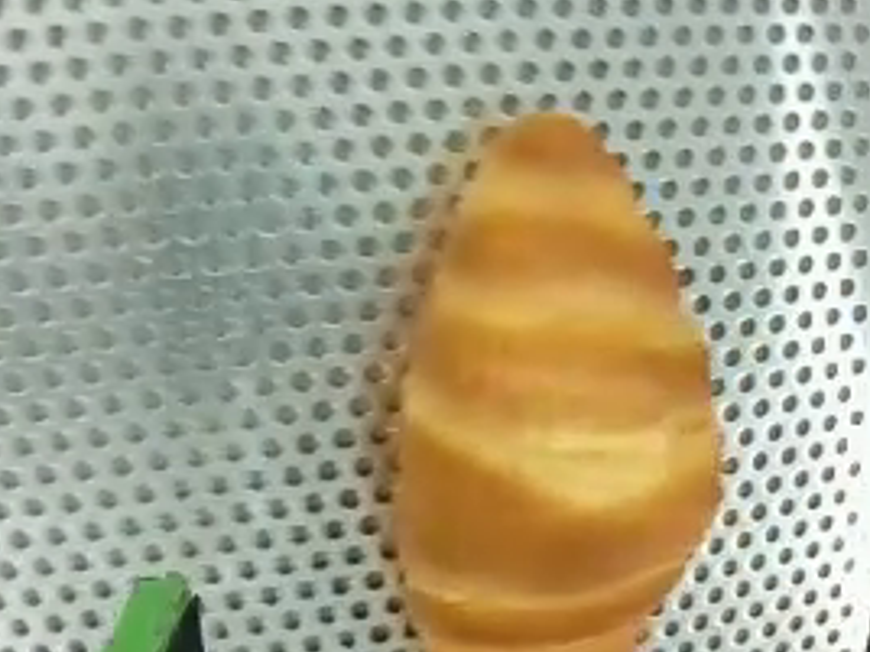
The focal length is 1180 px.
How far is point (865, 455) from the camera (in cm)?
29.6
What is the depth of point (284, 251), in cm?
24.6
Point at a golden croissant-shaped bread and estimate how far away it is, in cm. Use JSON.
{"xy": [553, 491], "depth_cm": 21.7}
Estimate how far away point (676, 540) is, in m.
0.231
